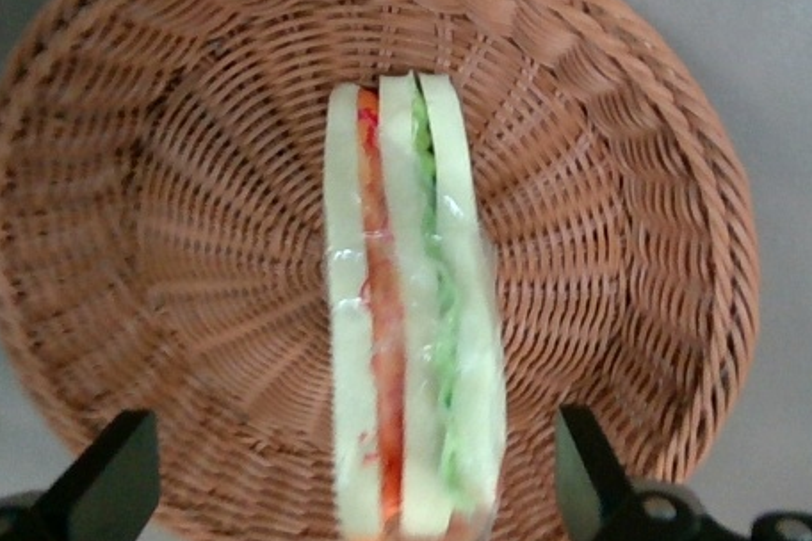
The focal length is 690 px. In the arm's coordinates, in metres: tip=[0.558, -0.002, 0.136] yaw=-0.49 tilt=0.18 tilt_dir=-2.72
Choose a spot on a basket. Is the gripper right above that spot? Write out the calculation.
Basket: pixel (146, 198)
Spot straight below the gripper: (428, 299)
Error right in the image ~ -0.132 m
Error up in the image ~ 0.001 m
Image right, in the arm's axes = (cos(yaw), sin(yaw)) = (cos(-0.49), sin(-0.49)) = (0.882, -0.471)
Image up, in the arm's axes = (-sin(yaw), cos(yaw)) = (0.471, 0.882)
Move = error right * image right + error up * image up = -0.132 * (0.882, -0.471) + 0.001 * (0.471, 0.882) = (-0.116, 0.063) m
New position = tip + move = (0.558, -0.002) + (-0.116, 0.063) = (0.442, 0.061) m
Distance to move = sqrt((-0.116)**2 + 0.063**2) = 0.132 m
Lined up (within 0.02 m)? 0.132 >= 0.02, so no
